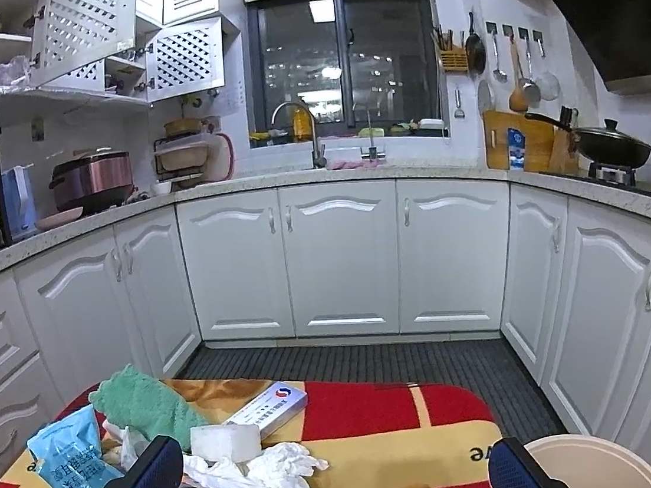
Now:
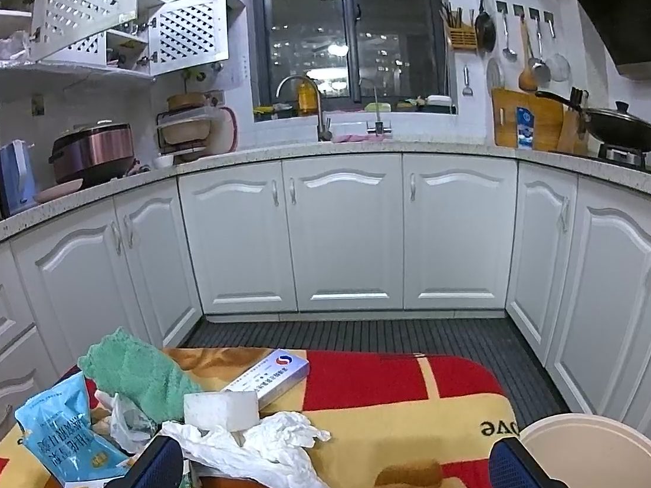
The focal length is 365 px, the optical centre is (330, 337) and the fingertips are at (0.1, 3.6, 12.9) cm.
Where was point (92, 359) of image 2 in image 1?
[103, 394]
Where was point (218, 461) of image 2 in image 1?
out of view
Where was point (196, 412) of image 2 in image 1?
[202, 444]
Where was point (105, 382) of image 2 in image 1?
[115, 416]
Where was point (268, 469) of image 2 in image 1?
out of view
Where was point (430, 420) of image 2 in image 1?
[423, 447]
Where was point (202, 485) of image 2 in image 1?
out of view
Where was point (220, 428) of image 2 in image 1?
[226, 460]
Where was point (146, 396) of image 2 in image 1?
[154, 428]
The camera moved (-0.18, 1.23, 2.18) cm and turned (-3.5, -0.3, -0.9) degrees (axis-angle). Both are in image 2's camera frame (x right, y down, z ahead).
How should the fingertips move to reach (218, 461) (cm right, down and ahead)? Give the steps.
Same point in image 1: out of view, so can't triangulate
Depth ≈ 23.3 cm
Right of the camera ≈ -7.7 cm
Down from the camera ≈ 8.5 cm
Offset = (right, down, depth) - fingertips = (-7.7, 8.5, 23.3) - (0.1, 3.6, 12.9) = (-7.8, 4.9, 10.4) cm
Between the fingers? no
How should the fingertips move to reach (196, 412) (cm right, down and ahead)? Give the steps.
Same point in image 1: (202, 444)
Lens distortion: small
With the camera's turn undone = (202, 444) rotated by (3.5, 0.3, 0.9) degrees = (205, 418)
Parallax in x = 205 - 196 = 9 px, too small to triangulate
Depth ≈ 28.2 cm
Right of the camera ≈ -11.1 cm
Down from the camera ≈ 6.1 cm
Offset = (right, down, depth) - fingertips = (-11.1, 6.1, 28.2) - (0.1, 3.6, 12.9) = (-11.2, 2.5, 15.3) cm
Between the fingers? no
